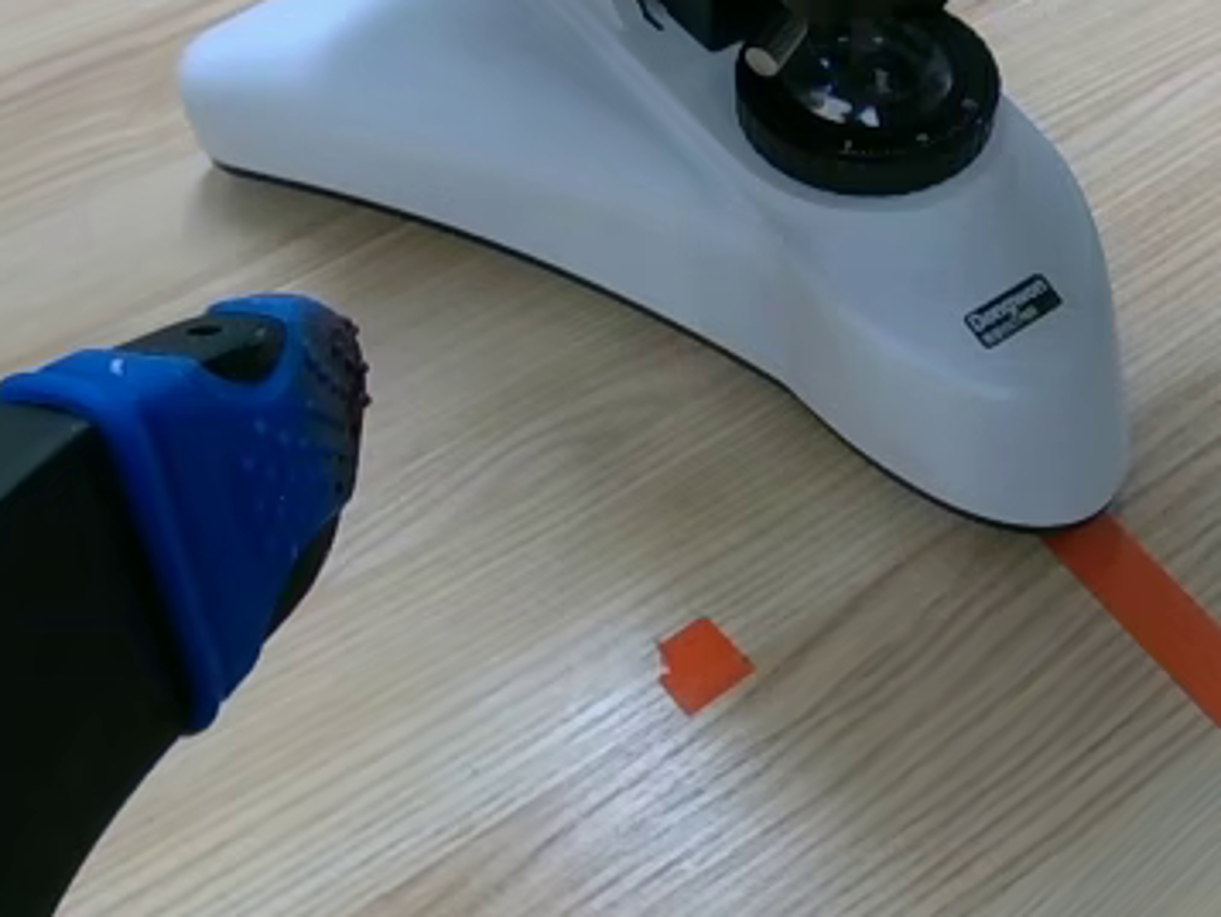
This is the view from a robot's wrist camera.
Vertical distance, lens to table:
11.7 inches
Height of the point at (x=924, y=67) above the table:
3.5 inches
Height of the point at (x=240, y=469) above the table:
8.5 inches
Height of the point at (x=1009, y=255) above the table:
2.4 inches
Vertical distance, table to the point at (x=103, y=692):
8.5 inches
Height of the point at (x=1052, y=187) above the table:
2.4 inches
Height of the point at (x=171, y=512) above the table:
8.7 inches
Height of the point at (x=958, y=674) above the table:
0.0 inches
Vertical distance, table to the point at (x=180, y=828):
0.0 inches
